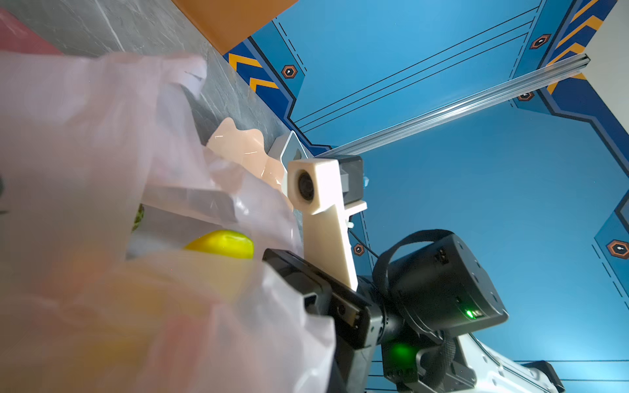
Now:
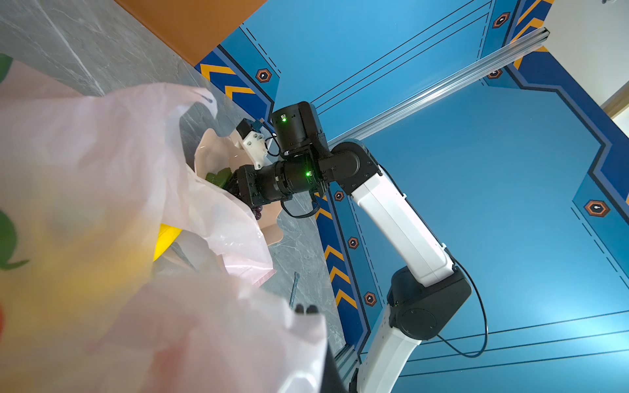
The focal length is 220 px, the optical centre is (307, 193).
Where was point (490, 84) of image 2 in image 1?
[519, 107]
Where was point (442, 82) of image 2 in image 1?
[468, 98]
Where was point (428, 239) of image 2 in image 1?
moved
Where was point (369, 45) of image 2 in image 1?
[399, 52]
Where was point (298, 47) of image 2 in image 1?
[327, 47]
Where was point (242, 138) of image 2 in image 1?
moved
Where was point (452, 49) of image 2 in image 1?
[484, 66]
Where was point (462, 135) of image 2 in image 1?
[483, 155]
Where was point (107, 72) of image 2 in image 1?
[141, 52]
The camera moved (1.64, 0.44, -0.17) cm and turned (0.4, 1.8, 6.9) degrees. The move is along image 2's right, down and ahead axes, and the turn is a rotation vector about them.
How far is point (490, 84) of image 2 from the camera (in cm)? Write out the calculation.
In image 1: (519, 107)
Lens distortion: small, but non-square pixels can throw off triangulation
Depth: about 77.3 cm
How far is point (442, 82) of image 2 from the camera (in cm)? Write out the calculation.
In image 1: (468, 98)
Lens distortion: small, but non-square pixels can throw off triangulation
Depth: about 81.8 cm
